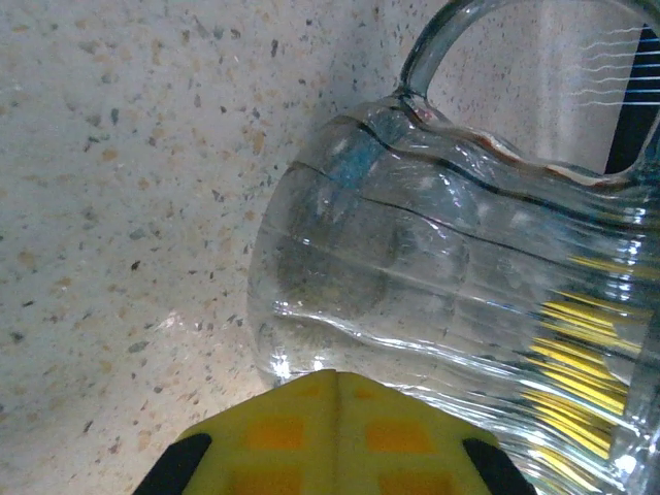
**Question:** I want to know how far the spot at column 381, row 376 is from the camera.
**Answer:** 9.6 centimeters, roughly.

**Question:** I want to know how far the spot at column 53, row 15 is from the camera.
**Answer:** 6.9 centimeters, roughly.

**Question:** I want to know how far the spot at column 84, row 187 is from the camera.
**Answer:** 7.8 centimeters, roughly.

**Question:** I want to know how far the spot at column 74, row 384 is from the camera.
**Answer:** 8.5 centimeters, roughly.

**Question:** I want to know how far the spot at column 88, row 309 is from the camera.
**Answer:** 8.4 centimeters, roughly.

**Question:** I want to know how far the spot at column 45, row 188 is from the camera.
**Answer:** 7.3 centimeters, roughly.

